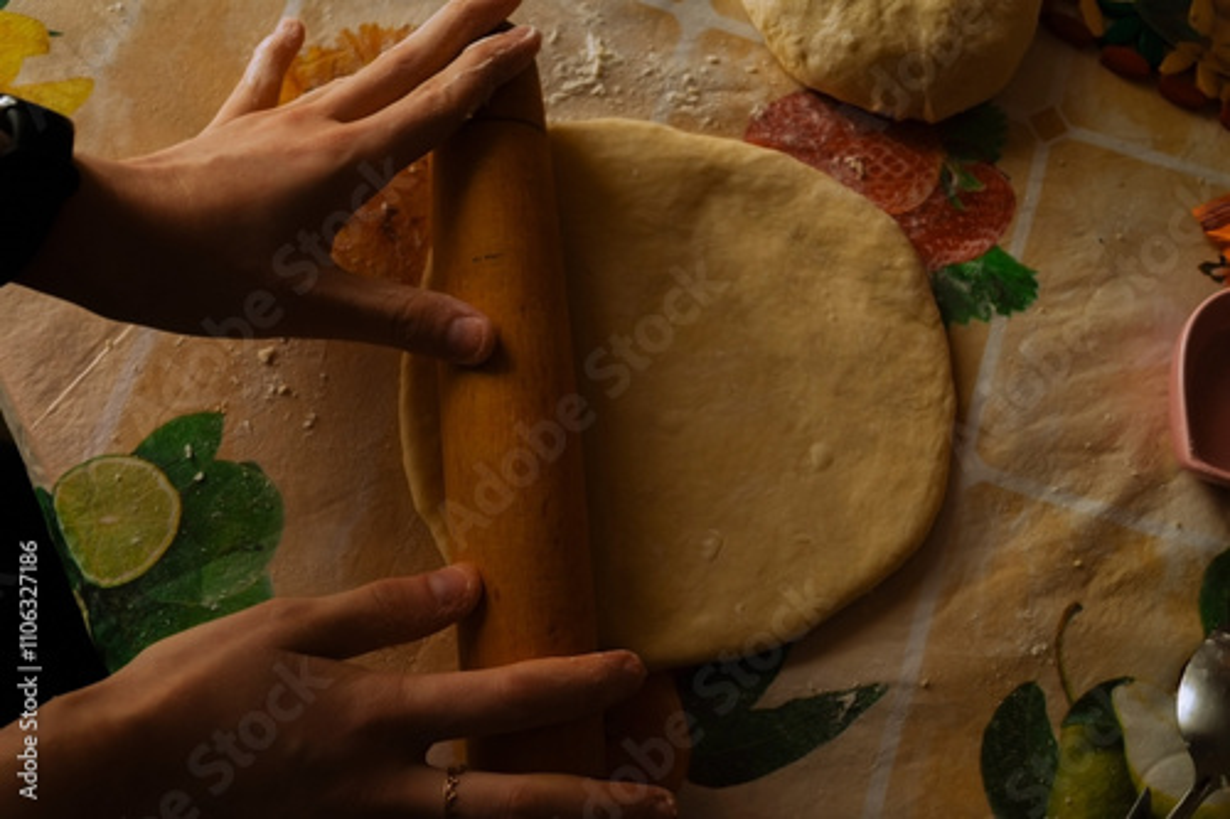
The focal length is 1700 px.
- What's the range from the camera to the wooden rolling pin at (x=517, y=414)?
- 60.7 cm
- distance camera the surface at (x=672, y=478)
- 65.3 cm
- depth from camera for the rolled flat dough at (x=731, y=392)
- 66.2 cm
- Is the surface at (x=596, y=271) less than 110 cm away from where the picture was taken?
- yes
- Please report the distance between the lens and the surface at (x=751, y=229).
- 67.7 cm
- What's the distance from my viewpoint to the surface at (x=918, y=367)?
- 67.2 cm
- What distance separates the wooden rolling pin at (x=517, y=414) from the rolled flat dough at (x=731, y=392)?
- 9.8 cm
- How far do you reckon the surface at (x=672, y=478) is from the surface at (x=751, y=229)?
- 10.6 cm
